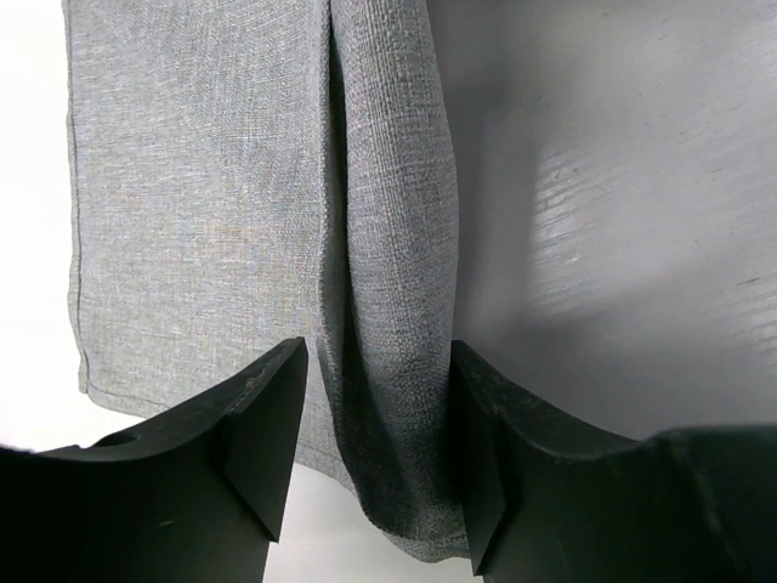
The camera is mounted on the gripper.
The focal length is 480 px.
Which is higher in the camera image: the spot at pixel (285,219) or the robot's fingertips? The spot at pixel (285,219).
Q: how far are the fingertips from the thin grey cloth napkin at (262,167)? 9.1 centimetres.
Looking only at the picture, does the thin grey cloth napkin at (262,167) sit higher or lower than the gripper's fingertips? Higher.
